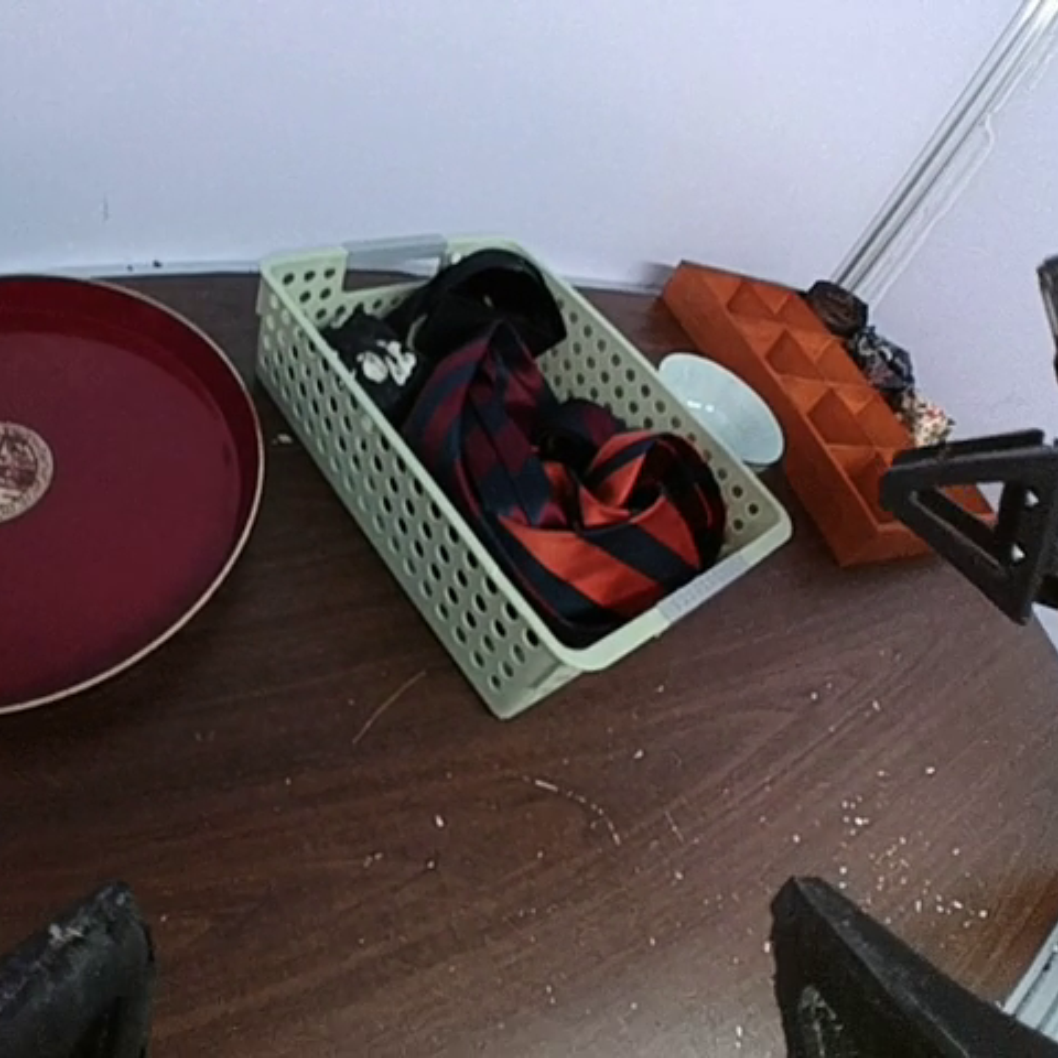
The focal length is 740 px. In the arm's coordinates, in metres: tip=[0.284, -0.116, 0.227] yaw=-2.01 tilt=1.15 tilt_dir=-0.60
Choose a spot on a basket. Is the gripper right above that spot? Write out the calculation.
Basket: at (490, 629)
Spot straight below the gripper: (288, 1009)
Error right in the picture ≈ 0.068 m
Error up in the picture ≈ 0.168 m
Picture right, in the arm's axes = (cos(yaw), sin(yaw)) = (cos(-2.01), sin(-2.01)) = (-0.425, -0.905)
Picture up, in the arm's axes = (-sin(yaw), cos(yaw)) = (0.905, -0.425)
Move = error right · picture right + error up · picture up = 0.068 · (-0.425, -0.905) + 0.168 · (0.905, -0.425) = (0.123, -0.133) m
New position = tip + move = (0.284, -0.116) + (0.123, -0.133) = (0.407, -0.249) m
Length of the move = √(0.123² + (-0.133)²) = 0.181 m
Lined up (within 0.02 m)? 0.181 ≥ 0.02, so no
